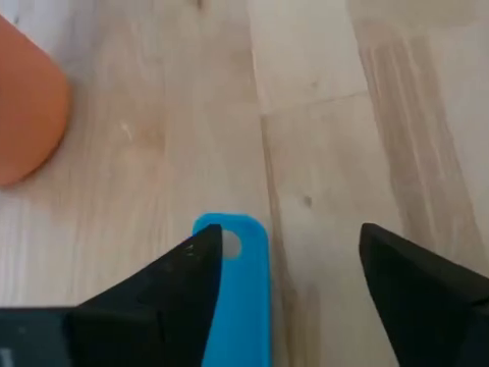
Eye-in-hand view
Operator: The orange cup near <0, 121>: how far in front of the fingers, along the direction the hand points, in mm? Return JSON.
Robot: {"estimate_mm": 41}
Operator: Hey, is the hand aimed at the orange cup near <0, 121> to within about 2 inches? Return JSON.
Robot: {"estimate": false}
